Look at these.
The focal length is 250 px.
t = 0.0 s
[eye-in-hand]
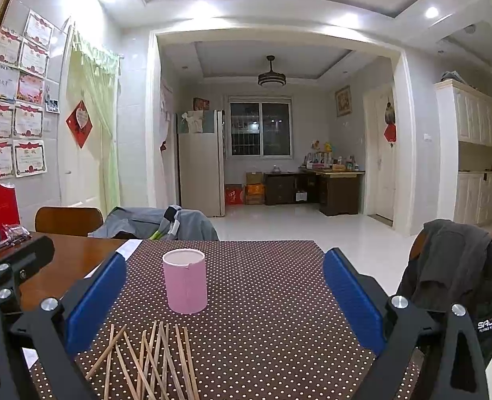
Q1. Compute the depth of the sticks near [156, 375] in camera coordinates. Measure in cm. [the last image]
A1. 25

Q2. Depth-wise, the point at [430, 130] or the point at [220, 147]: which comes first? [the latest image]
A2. point at [430, 130]

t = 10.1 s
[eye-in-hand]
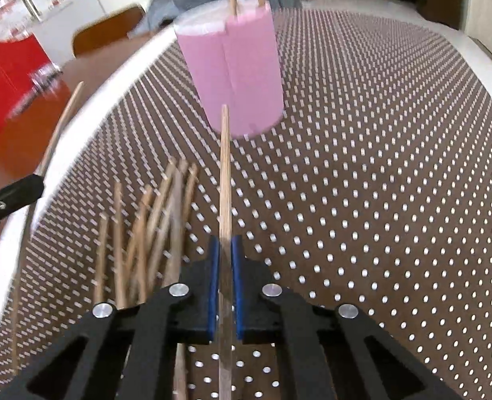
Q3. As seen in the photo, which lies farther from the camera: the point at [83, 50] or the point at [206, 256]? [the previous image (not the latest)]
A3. point at [83, 50]

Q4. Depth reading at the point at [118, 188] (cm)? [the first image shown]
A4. 231

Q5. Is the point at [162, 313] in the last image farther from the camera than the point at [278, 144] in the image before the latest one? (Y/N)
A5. N

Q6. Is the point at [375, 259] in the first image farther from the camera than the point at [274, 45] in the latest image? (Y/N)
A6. Y

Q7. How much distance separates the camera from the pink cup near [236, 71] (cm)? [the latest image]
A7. 18

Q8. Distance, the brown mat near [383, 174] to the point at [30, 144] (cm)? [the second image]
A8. 55

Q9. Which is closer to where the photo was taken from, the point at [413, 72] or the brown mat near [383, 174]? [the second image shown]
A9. brown mat near [383, 174]

